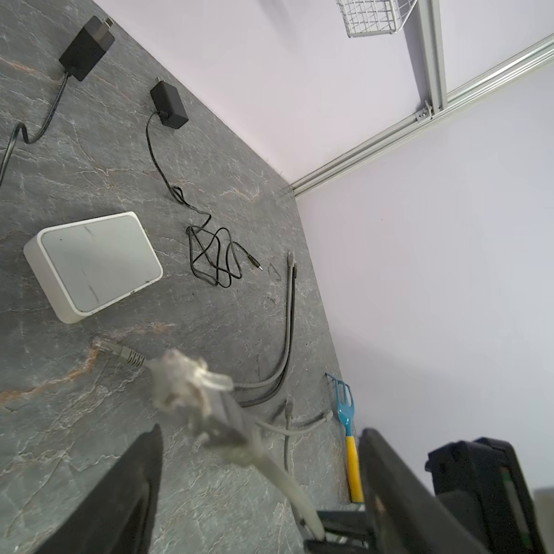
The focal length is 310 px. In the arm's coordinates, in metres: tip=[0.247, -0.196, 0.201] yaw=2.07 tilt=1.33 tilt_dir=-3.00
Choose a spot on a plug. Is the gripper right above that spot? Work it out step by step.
Plug: at (92, 43)
Going straight down, the gripper lands at: (246, 453)
Offset right in the picture ~ -0.089 m
Offset up in the picture ~ 0.349 m
Picture right, in the arm's axes = (cos(yaw), sin(yaw)) = (cos(2.07), sin(2.07)) = (-0.479, 0.878)
Picture up, in the arm's axes = (-sin(yaw), cos(yaw)) = (-0.878, -0.479)
Move = offset right * picture right + offset up * picture up = -0.089 * (-0.479, 0.878) + 0.349 * (-0.878, -0.479) = (-0.264, -0.245) m
New position = tip + move = (0.247, -0.196) + (-0.264, -0.245) = (-0.017, -0.441) m
Length of the move = sqrt((-0.264)**2 + (-0.245)**2) = 0.360 m
Lined up (within 0.02 m)? 0.360 >= 0.02, so no
